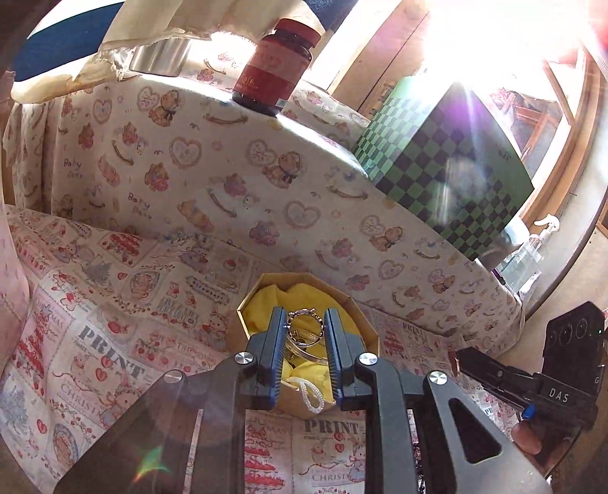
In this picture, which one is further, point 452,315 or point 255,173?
point 452,315

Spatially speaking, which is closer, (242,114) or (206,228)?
(242,114)

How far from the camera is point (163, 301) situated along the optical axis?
0.16 m

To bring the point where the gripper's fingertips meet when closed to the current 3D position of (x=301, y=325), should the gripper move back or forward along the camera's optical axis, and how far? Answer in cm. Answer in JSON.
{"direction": "forward", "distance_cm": 7.1}

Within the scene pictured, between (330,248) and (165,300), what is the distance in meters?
0.17

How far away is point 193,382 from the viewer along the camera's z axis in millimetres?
67

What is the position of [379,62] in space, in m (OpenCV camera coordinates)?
(0.116, -0.292, 0.252)

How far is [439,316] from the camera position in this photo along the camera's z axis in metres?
0.34

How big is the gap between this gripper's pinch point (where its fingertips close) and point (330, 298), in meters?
0.09

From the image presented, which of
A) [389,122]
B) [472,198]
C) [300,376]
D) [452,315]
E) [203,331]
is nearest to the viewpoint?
[300,376]

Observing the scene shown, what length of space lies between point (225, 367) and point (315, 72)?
0.39 meters

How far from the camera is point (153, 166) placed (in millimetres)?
192

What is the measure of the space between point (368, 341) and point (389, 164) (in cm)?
15.8

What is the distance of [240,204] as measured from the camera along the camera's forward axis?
8.85 inches

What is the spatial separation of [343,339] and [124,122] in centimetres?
27.3

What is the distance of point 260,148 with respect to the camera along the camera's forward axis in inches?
7.53

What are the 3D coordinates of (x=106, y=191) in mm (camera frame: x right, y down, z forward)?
(-237, -75, 201)

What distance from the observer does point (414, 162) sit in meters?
0.17

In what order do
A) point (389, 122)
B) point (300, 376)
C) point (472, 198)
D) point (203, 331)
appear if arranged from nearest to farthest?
1. point (300, 376)
2. point (203, 331)
3. point (472, 198)
4. point (389, 122)

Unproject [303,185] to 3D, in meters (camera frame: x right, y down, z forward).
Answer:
(0.000, -0.064, 0.213)

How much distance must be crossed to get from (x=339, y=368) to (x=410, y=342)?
0.28 m

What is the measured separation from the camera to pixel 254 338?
9.3cm

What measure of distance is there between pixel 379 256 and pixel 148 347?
24.9cm

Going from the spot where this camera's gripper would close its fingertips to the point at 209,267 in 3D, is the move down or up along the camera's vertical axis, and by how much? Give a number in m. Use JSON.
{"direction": "up", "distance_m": 0.021}

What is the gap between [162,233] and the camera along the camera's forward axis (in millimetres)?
242

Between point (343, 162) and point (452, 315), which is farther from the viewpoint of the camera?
point (452, 315)

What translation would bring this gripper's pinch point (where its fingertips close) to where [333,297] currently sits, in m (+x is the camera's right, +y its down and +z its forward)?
(0.030, 0.008, 0.095)
